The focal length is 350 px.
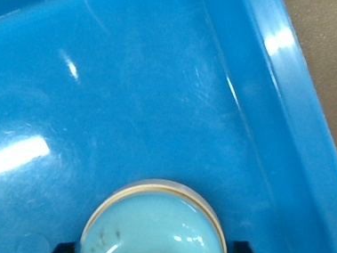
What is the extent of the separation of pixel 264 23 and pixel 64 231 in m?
0.13

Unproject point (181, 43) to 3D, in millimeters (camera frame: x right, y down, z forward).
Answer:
(6, -38, 159)

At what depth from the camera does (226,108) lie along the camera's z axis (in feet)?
0.52

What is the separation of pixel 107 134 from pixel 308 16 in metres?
0.11

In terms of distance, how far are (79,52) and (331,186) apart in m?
0.12

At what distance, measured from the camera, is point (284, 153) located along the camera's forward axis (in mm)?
137

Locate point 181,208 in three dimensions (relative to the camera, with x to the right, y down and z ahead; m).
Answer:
(0.005, 0.030, 0.125)

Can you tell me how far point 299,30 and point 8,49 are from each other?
0.14 metres

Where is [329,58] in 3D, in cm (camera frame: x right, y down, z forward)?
(7.6, -3.2, 16.0)

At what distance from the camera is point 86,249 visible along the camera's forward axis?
0.12 meters

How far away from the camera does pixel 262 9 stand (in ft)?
0.43

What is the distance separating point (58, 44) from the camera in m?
0.16

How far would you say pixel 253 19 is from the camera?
0.13 meters

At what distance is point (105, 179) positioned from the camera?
0.530ft

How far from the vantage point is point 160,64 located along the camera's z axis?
160 millimetres

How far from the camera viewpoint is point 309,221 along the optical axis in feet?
0.44

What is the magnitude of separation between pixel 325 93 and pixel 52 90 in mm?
128

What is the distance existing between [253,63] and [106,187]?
86 millimetres
